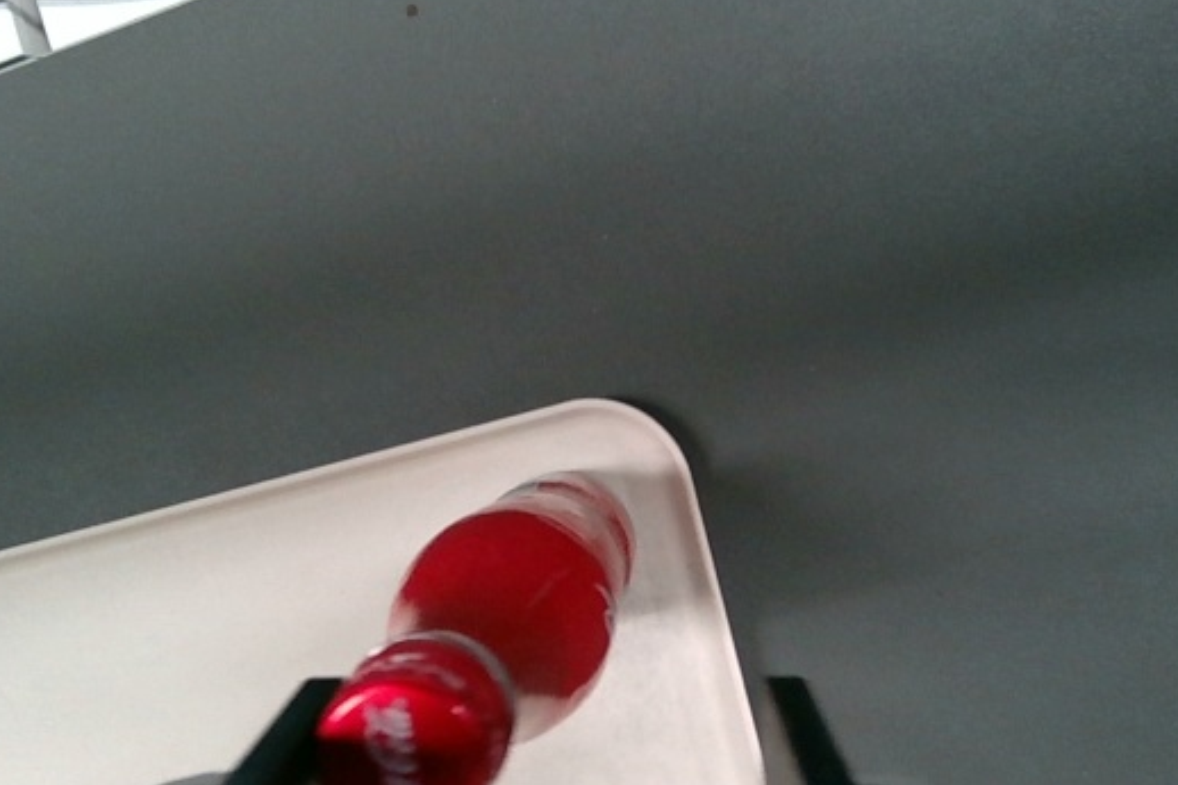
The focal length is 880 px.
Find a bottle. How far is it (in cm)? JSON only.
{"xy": [501, 624], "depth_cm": 16.0}
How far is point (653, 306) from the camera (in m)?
0.304
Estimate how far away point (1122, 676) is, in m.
0.289
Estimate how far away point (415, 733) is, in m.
0.123
